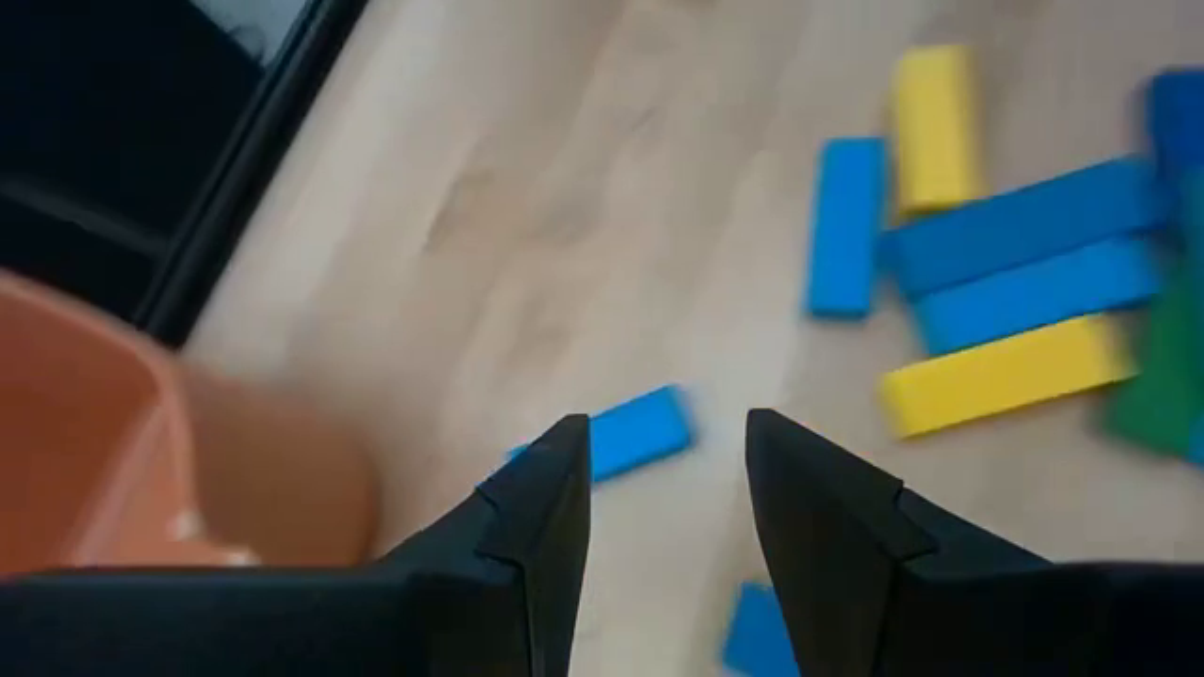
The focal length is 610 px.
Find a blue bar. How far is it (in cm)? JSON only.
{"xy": [851, 181], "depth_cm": 24.8}
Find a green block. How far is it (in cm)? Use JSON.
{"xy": [1156, 407], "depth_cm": 20.3}
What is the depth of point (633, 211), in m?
0.28
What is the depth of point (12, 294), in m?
0.20
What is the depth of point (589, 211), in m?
0.29
